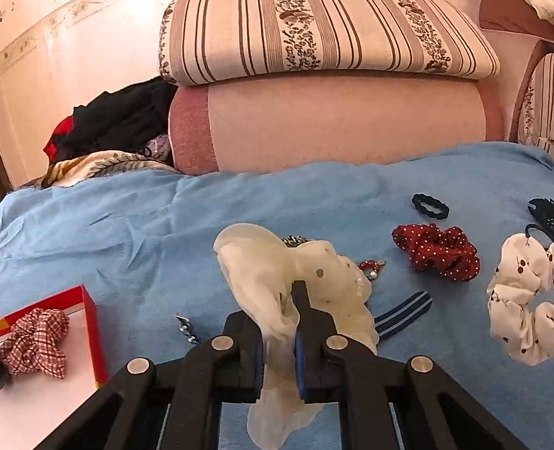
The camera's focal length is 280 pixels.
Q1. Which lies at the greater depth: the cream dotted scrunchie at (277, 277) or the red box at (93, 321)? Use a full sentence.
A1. Of the cream dotted scrunchie at (277, 277) and the red box at (93, 321), the camera is farther from the red box.

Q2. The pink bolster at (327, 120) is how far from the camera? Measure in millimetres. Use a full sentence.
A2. Relative to the camera, the pink bolster at (327, 120) sits at a depth of 488 millimetres.

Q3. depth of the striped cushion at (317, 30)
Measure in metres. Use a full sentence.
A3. The depth of the striped cushion at (317, 30) is 0.399 metres.

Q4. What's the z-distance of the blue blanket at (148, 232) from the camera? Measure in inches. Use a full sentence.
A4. Seen from the camera, the blue blanket at (148, 232) lies at a depth of 13.5 inches.

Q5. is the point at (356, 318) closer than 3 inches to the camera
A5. no

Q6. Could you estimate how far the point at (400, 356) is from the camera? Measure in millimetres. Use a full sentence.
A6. Along the camera's viewing axis, the point at (400, 356) is 182 millimetres out.

